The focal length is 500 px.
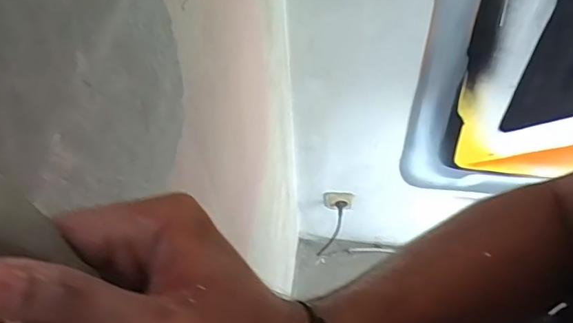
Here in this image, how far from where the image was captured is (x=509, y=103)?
101.0 cm

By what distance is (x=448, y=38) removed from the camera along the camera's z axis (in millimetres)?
888

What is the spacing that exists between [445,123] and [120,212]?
996 millimetres

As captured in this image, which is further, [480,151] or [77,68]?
[480,151]

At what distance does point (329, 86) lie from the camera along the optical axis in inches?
39.70

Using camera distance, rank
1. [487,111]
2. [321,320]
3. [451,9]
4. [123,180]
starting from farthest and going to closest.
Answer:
[487,111], [451,9], [123,180], [321,320]

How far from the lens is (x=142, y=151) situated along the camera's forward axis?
319mm

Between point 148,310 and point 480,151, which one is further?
point 480,151

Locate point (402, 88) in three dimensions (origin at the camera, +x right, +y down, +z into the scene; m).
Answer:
(0.238, -0.149, 1.006)

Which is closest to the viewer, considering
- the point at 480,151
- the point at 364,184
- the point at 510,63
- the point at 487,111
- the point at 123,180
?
the point at 123,180

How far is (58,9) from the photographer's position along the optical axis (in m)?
0.215

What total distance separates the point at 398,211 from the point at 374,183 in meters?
0.169

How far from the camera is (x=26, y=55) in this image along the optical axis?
0.649 ft

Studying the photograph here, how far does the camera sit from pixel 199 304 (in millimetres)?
182

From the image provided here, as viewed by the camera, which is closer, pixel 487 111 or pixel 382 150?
pixel 487 111

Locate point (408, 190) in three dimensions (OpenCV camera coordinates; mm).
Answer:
(335, 80, 1356)

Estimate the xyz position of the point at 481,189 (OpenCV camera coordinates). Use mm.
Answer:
(520, 75, 1298)

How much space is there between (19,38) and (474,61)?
885 millimetres

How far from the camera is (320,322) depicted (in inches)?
8.57

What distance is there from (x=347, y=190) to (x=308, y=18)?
23.91 inches

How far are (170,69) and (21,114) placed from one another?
158 mm

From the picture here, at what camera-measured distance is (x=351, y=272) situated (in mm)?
1581

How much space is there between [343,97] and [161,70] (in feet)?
2.393
